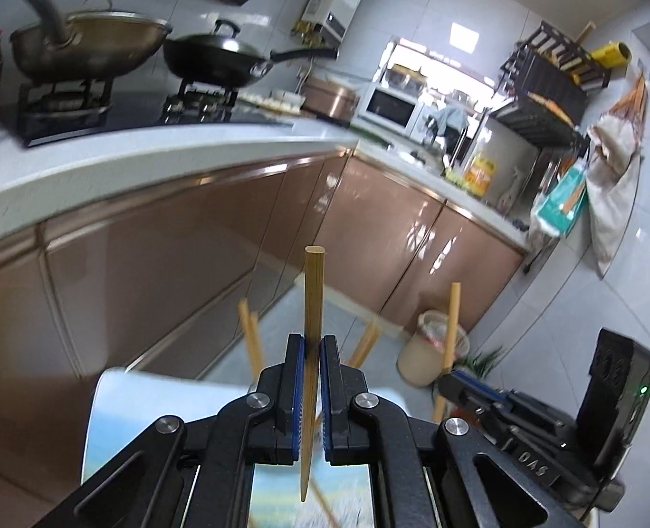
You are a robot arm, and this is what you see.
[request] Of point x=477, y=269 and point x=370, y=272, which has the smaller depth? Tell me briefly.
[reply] The nearer to the camera, of point x=477, y=269 and point x=370, y=272, is point x=477, y=269.
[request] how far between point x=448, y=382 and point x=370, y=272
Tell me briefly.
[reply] distance from point x=448, y=382 to point x=370, y=272 is roughly 118.6 centimetres
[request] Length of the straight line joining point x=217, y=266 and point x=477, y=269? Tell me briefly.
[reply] The distance of point x=217, y=266 from point x=477, y=269 is about 106.1 centimetres.
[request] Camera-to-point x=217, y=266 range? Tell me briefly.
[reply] From the lens, point x=217, y=266 is about 60.7 centimetres away.
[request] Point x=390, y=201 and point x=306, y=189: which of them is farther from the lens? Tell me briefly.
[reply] Measured from the camera, the farther of point x=390, y=201 and point x=306, y=189 is point x=390, y=201.
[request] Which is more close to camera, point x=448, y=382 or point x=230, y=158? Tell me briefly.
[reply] Weighing point x=448, y=382 against point x=230, y=158 for camera distance, the nearer is point x=448, y=382.
